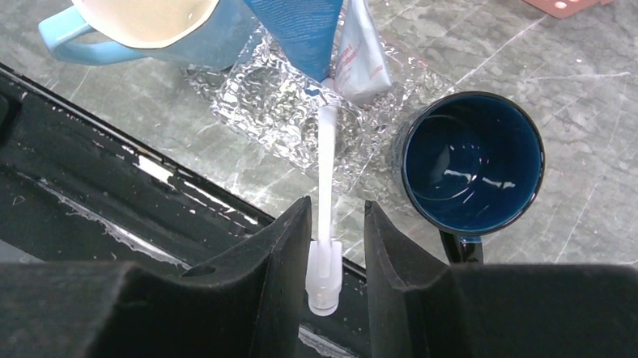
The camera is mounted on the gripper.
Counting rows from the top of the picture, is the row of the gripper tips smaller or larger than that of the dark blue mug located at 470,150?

larger

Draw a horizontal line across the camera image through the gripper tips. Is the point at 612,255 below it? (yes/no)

yes

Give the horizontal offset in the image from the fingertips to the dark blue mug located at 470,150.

0.105m to the right

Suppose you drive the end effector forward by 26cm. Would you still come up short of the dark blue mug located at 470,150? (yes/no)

no

